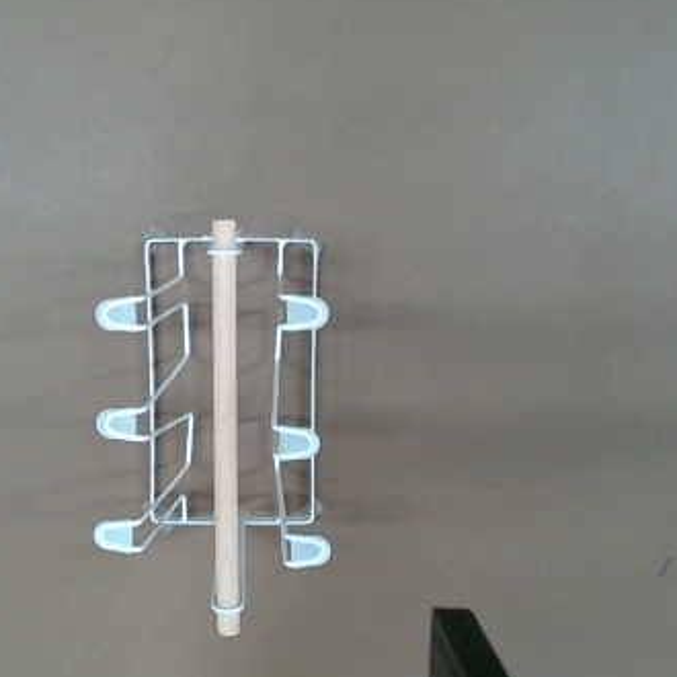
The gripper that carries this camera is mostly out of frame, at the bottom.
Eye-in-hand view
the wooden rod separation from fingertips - 30.5 centimeters
